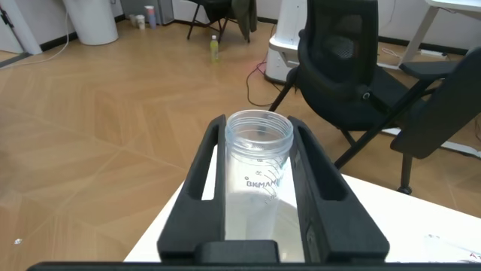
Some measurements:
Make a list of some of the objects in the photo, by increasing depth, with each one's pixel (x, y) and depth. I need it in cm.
white desk: [406, 221]; 22.5 cm
black chair: [337, 74]; 78.0 cm
yellow-green bottle: [213, 44]; 193.3 cm
white trash bin: [93, 21]; 211.1 cm
white power strip: [439, 55]; 230.5 cm

